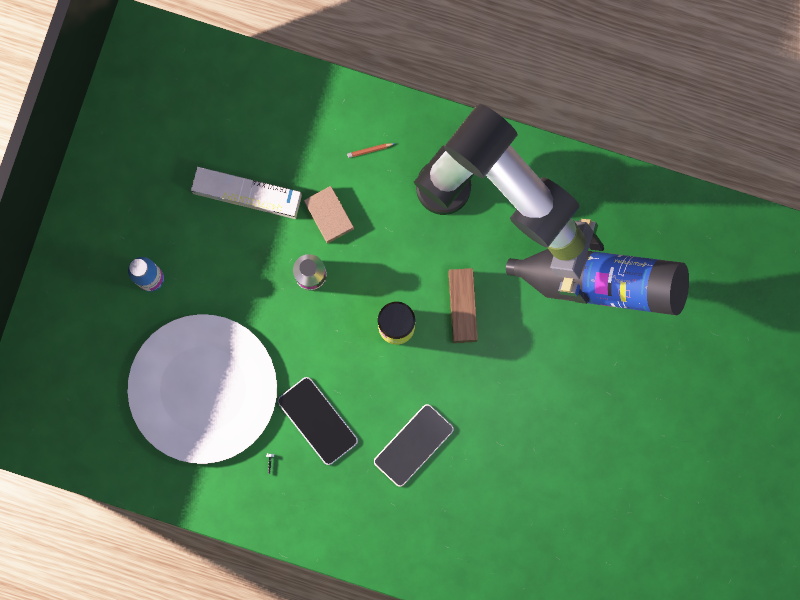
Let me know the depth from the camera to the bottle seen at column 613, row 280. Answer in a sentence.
The distance from the camera to the bottle seen at column 613, row 280 is 10.1ft.
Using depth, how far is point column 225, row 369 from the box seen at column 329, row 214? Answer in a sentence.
Between point column 225, row 369 and the box seen at column 329, row 214, the distance is 1.1ft.
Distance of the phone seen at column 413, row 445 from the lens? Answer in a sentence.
Seen from the camera, the phone seen at column 413, row 445 lies at a depth of 11.0ft.
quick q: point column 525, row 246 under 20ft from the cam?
Yes
